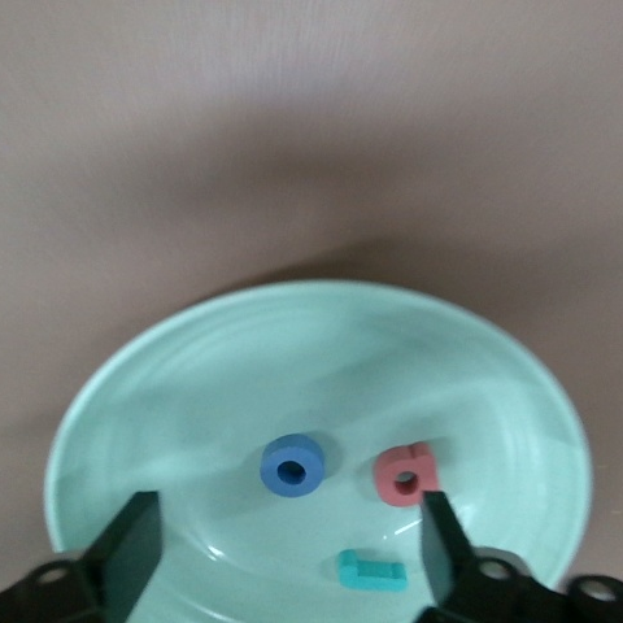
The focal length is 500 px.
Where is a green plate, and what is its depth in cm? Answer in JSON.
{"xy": [366, 369], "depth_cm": 17.6}
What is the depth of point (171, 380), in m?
0.169
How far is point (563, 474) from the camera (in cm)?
18.4
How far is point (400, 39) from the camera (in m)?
0.144
